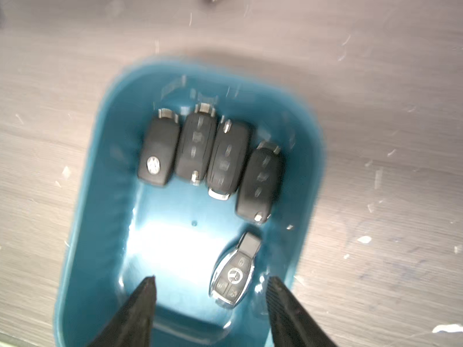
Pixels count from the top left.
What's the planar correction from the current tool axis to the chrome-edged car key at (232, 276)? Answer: It's 0.5 inches right and 3.0 inches down.
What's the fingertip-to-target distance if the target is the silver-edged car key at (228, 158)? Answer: Around 4.1 inches, I'd say.
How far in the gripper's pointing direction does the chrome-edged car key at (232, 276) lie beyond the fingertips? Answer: 2.5 inches ahead.
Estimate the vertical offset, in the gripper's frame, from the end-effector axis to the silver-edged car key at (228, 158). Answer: It's 0.9 inches up.
